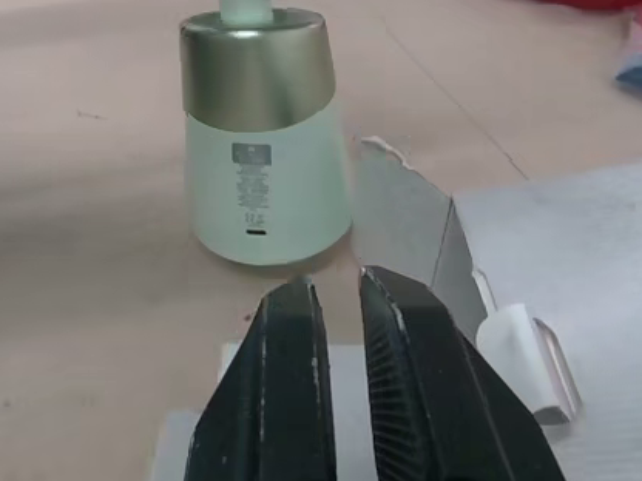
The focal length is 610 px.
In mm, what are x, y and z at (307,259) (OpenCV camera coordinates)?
(-7, 9, 291)

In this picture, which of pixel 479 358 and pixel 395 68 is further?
pixel 395 68

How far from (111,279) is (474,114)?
0.245 metres

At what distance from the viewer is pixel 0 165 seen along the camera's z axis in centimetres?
34.5

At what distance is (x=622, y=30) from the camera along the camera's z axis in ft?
1.598

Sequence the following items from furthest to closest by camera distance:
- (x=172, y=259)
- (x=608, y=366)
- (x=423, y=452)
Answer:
(x=172, y=259) > (x=608, y=366) > (x=423, y=452)

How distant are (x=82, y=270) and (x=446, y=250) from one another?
0.581 feet

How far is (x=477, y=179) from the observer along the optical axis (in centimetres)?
34.1

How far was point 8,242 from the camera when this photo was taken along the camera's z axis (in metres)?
0.298

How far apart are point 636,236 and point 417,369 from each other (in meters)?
0.142

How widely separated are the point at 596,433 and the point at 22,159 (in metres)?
0.332

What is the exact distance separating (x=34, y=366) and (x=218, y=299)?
3.23 inches

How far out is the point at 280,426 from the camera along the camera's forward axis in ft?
0.204

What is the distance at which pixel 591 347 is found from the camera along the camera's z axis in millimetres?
159

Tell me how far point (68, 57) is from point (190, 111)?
0.254m

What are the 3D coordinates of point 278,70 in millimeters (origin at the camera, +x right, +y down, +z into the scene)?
(-16, -64, 227)

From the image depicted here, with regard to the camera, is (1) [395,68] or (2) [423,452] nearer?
(2) [423,452]

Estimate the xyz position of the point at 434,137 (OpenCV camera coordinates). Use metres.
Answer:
(0.068, -0.062, 0.370)

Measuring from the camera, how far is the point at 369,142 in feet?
0.771

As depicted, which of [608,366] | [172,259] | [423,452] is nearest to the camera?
[423,452]

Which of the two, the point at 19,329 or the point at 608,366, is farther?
the point at 19,329

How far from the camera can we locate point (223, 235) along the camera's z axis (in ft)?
0.873

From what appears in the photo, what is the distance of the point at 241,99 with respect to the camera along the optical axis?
230mm
